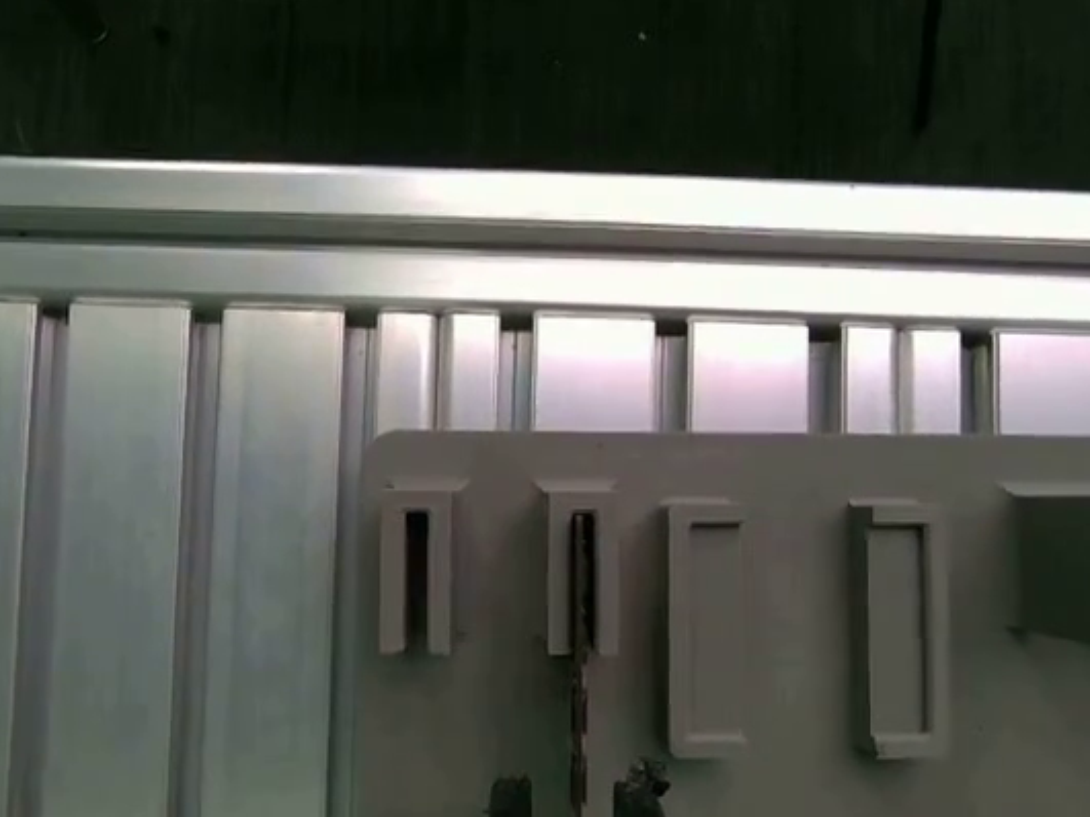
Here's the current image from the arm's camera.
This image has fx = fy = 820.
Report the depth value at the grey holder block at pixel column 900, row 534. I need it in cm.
19.0 cm
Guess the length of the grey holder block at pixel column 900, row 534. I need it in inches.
2.3 in
